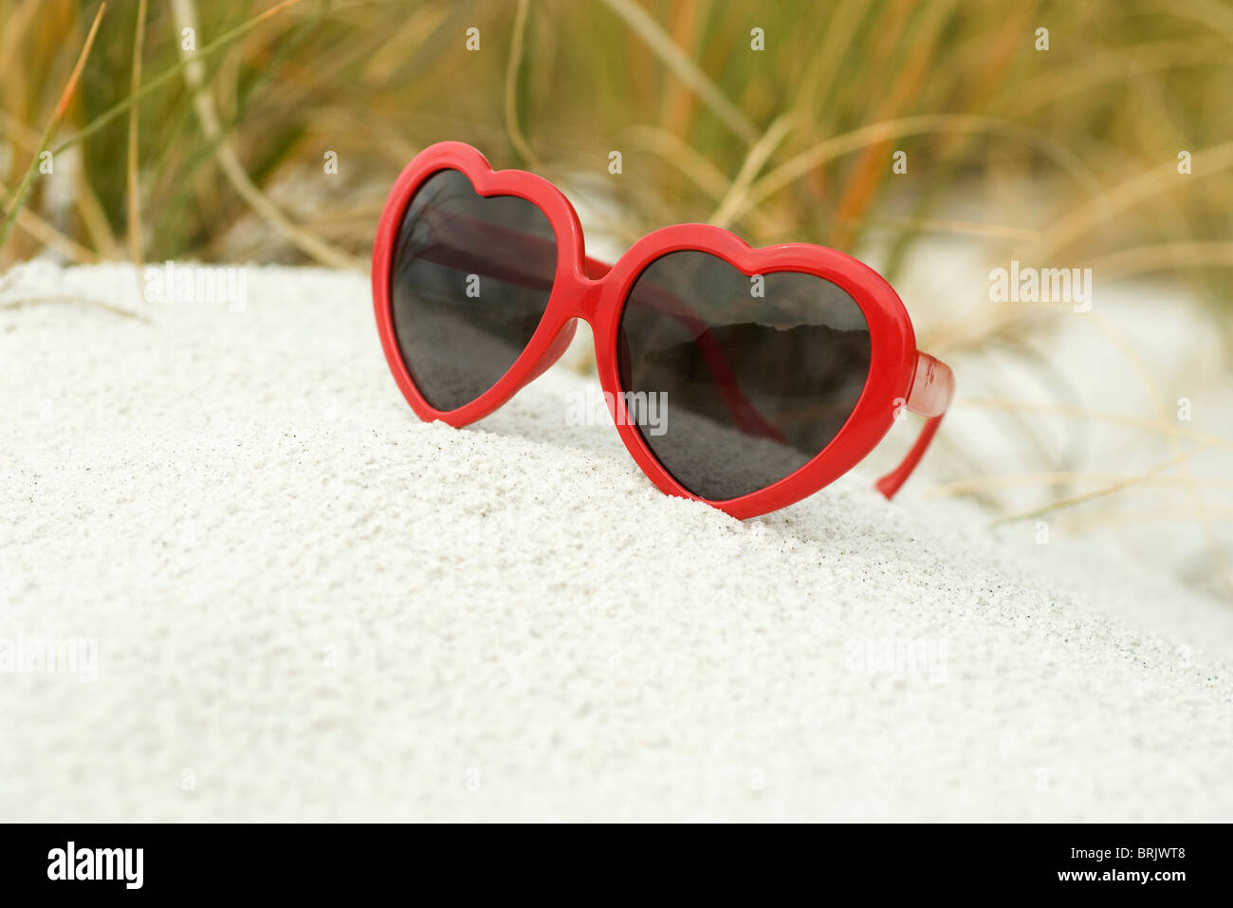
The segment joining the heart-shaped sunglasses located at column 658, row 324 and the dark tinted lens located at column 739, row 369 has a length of 2.1 cm.
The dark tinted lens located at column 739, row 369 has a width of 5.7 cm.
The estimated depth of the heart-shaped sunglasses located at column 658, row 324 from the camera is 33.1 cm.
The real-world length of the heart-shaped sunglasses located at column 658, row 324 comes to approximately 13.9 cm.
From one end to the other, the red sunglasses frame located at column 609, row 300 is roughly 13.8 cm.
